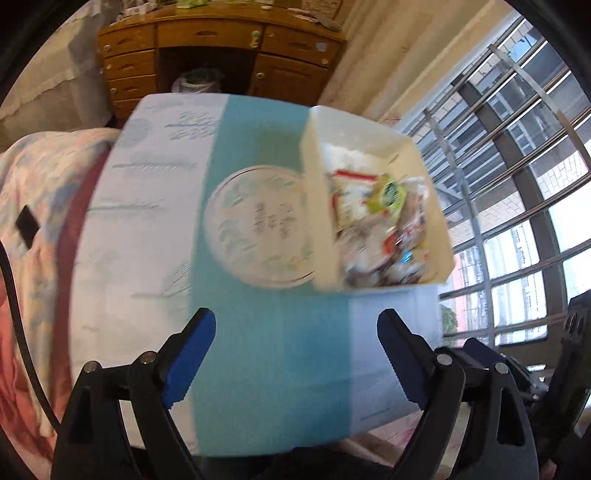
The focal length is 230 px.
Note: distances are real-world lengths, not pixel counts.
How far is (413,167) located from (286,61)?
0.82m

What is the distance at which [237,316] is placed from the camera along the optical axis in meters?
0.28

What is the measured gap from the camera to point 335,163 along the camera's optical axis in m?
0.43

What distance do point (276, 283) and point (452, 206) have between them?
0.56 m

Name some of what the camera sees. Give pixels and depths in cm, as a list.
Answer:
- round patterned plate (255,229): 33.5 cm

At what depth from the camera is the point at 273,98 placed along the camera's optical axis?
1020 millimetres

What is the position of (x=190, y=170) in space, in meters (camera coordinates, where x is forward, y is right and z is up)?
(0.338, -0.174, 0.118)

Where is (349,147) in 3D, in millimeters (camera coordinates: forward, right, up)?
(454, 117, 201)

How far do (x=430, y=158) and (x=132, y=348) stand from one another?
911 millimetres

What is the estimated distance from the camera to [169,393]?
0.189ft

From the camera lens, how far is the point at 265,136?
0.41m

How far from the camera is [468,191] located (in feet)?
1.59

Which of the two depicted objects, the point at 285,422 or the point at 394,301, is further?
the point at 394,301

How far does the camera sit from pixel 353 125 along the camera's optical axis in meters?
0.40

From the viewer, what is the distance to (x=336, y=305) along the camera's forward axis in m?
0.33

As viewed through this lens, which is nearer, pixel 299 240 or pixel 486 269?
pixel 299 240

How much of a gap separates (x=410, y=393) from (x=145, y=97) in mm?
633

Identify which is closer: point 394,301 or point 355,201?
point 355,201
